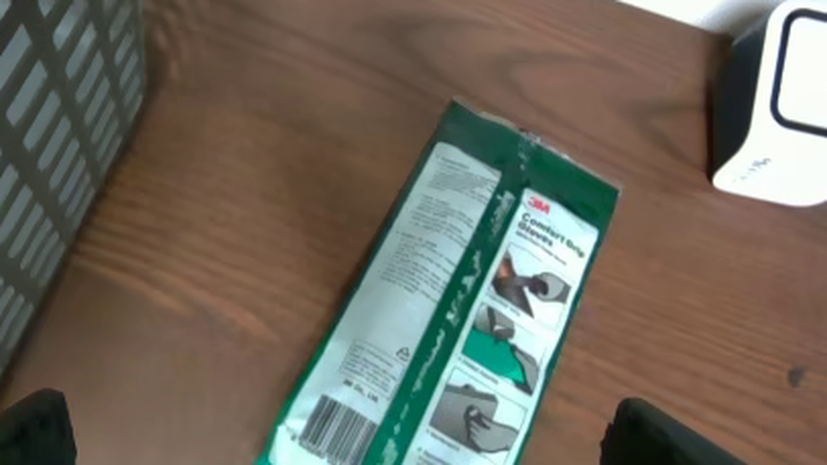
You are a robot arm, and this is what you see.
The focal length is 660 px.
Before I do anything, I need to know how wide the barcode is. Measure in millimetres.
34
